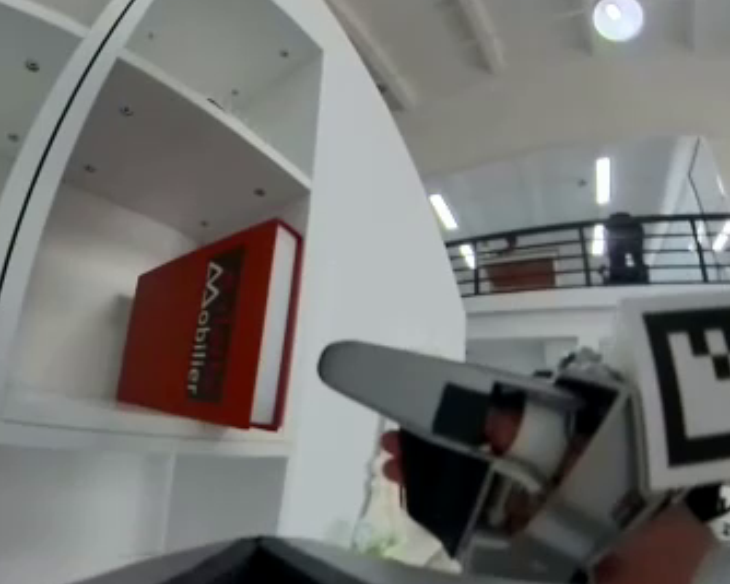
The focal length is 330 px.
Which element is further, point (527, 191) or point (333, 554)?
point (527, 191)

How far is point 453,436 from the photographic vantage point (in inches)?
4.62

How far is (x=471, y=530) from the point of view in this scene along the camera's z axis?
0.157m

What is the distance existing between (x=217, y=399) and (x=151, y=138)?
290 millimetres

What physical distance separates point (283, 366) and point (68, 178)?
1.288 ft

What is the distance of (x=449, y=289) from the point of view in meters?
2.150

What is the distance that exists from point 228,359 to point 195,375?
1.87 inches

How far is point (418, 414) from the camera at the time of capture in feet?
0.411

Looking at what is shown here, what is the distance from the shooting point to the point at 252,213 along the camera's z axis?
0.447 meters

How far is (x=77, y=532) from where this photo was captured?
0.243 metres

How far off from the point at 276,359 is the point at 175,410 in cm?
12.0

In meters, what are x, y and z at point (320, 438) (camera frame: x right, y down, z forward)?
(-0.092, 0.345, 0.737)

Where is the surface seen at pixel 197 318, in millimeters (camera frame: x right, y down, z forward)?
(-150, 20, 276)

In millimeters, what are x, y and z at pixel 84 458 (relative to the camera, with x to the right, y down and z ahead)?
(-355, 208, 284)

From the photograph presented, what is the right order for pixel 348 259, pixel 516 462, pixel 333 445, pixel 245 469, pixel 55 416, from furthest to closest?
pixel 348 259 → pixel 333 445 → pixel 245 469 → pixel 55 416 → pixel 516 462

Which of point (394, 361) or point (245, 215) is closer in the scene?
point (394, 361)

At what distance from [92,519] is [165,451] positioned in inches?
10.90

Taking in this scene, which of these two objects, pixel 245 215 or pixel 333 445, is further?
pixel 333 445

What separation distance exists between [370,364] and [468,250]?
4205mm

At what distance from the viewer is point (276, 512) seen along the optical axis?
11.80 inches

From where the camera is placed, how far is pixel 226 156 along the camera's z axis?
0.350 m

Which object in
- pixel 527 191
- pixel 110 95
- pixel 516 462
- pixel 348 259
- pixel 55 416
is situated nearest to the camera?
pixel 516 462

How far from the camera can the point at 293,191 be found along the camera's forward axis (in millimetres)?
410
